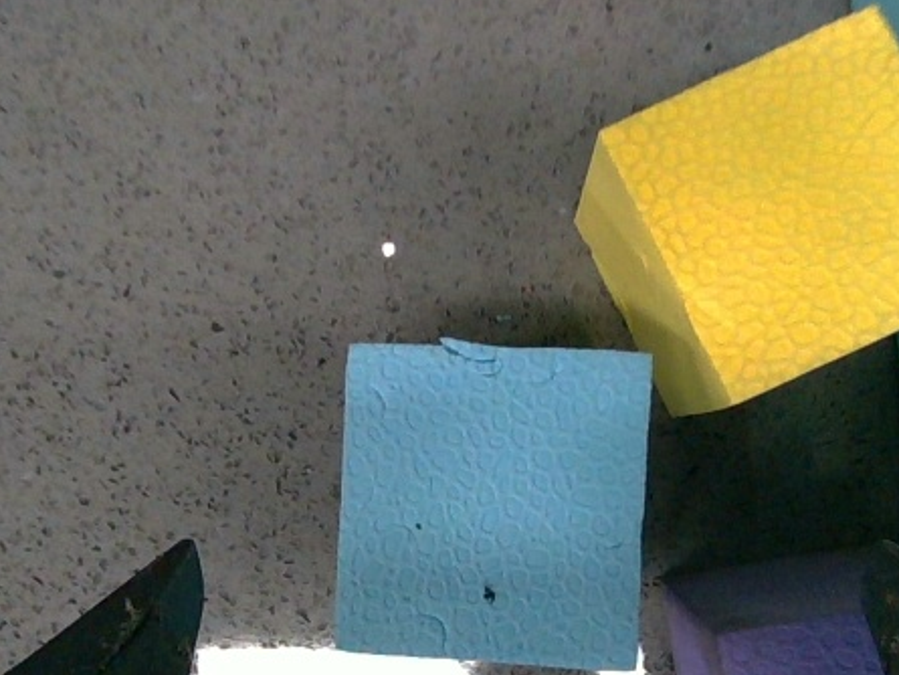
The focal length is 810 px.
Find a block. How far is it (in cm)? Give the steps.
Position in the image: (788, 211)
Edge pixels: (720, 77), (850, 353)
Size in the image = √((850 − 720)² + (353 − 77)²) = 305 px
Actual size ≈ 5.7 cm
Distance from the camera = focal length × actual size ÷ size in the image = 810 × 5.7 ÷ 305 = 15.1 cm
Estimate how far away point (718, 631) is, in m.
0.15
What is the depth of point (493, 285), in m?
0.21
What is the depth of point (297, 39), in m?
0.22
